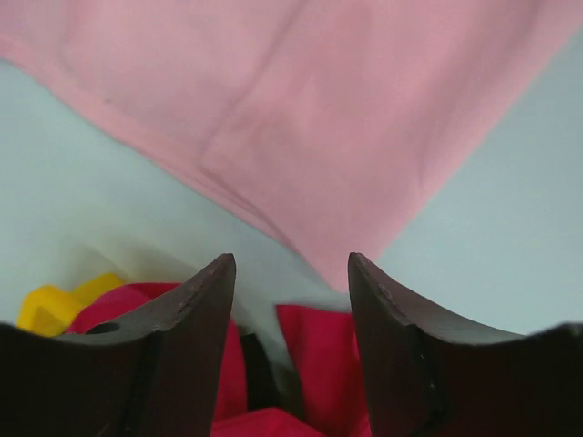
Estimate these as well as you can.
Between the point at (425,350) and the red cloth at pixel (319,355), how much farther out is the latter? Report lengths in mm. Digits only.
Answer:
172
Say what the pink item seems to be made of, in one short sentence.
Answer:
It seems to be made of soft fabric.
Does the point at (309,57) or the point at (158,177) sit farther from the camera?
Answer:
point at (158,177)
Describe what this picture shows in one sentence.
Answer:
Two black gripper fingers reach in from the bottom of the view over a pale surface with a folded pink cloth, along with crumpled red material and something yellow near the lower left.
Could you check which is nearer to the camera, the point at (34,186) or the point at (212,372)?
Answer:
point at (212,372)
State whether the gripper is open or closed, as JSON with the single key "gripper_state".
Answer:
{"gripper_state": "open"}
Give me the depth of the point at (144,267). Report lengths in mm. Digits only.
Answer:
277
